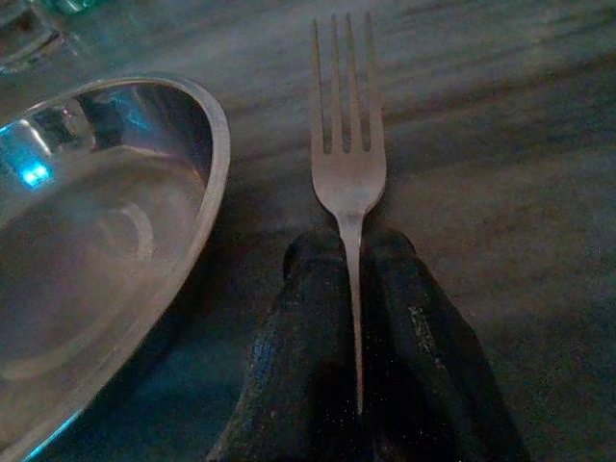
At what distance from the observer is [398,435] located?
0.063 m

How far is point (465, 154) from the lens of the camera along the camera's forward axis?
0.370 feet

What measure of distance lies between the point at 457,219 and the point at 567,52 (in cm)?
7.8

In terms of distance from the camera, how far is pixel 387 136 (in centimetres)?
12.7

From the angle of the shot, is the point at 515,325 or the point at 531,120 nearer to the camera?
the point at 515,325

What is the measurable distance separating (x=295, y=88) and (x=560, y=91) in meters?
0.092

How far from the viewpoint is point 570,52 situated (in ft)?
0.417

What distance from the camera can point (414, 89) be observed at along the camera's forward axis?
136mm

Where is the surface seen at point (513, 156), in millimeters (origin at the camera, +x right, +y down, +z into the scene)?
(58, -19, 108)

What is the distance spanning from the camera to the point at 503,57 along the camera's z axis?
5.33 inches

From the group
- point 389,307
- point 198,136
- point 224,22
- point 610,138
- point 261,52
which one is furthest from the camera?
point 224,22

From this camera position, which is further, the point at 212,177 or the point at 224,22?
the point at 224,22

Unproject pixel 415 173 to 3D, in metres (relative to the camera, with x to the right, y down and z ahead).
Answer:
(0.031, -0.015, 0.113)

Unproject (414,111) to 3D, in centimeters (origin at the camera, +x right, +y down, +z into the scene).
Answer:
(3.5, -3.8, 12.8)

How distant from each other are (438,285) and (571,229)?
3.8 centimetres

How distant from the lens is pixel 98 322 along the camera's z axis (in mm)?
118

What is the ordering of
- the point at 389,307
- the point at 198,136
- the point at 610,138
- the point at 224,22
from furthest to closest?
the point at 224,22, the point at 198,136, the point at 610,138, the point at 389,307

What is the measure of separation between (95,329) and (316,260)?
0.076 meters

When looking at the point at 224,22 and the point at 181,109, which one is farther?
the point at 224,22

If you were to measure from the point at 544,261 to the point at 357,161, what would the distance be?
0.060 meters

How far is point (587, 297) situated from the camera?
8.1 cm

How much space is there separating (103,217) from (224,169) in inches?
2.79

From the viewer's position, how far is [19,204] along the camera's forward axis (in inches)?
6.33
